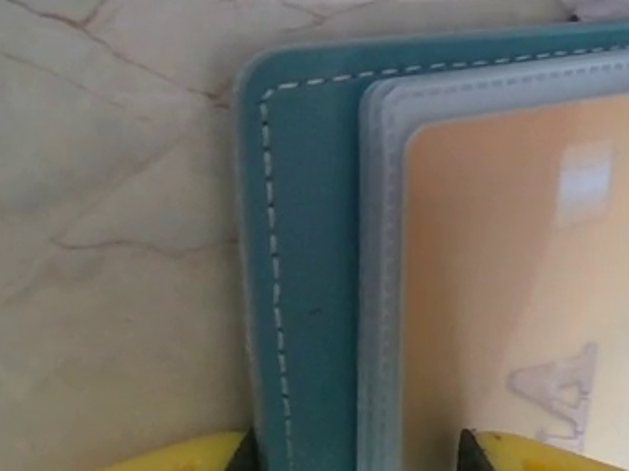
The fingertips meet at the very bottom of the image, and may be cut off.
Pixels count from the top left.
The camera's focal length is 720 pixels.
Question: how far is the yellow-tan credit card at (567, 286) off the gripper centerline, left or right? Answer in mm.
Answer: right: 27

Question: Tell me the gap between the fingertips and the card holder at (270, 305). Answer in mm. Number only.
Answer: 28

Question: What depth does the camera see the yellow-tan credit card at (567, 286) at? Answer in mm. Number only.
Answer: 94

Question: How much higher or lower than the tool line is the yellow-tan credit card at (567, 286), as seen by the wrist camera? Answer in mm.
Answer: up: 20

